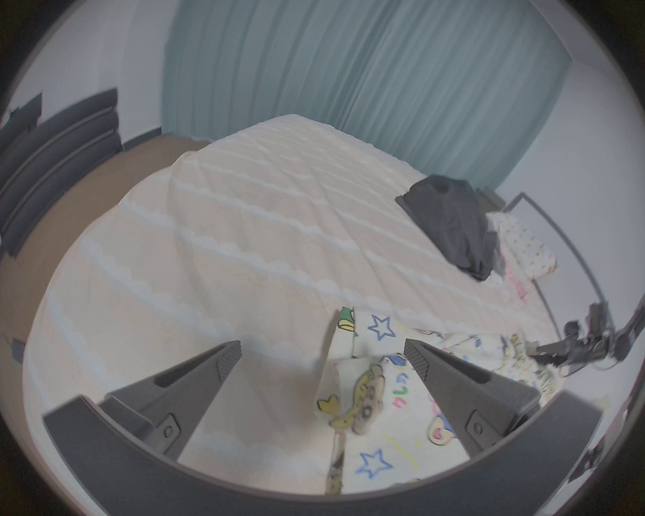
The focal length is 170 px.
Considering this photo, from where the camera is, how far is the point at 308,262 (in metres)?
0.196

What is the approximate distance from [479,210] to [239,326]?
516mm

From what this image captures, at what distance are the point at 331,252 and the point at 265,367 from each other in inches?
5.83

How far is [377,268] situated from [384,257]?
0.034 metres

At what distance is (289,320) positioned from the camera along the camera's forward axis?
0.147m

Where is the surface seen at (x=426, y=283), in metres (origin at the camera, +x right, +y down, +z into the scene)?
(0.168, 0.040, 0.251)

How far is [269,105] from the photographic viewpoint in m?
1.038

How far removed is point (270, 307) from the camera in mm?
149

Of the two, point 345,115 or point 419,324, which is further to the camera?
point 345,115

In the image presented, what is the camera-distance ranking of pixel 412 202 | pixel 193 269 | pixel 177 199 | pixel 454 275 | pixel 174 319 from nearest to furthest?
pixel 174 319
pixel 193 269
pixel 177 199
pixel 454 275
pixel 412 202

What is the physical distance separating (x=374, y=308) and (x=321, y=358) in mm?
82

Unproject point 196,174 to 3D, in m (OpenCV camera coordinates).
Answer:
(-0.204, -0.137, 0.229)

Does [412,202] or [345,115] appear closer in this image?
[412,202]

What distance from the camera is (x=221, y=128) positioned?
3.804ft

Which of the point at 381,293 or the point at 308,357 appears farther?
the point at 381,293

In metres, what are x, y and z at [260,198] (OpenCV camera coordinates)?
(-0.089, -0.088, 0.242)

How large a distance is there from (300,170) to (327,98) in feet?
3.824

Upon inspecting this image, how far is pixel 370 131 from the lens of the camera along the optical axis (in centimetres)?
113.5

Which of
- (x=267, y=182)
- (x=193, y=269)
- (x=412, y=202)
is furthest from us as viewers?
(x=412, y=202)

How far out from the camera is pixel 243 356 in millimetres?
115

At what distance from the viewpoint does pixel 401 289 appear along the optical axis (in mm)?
220

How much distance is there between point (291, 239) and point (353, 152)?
57.1 centimetres

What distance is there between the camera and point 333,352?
0.129 meters
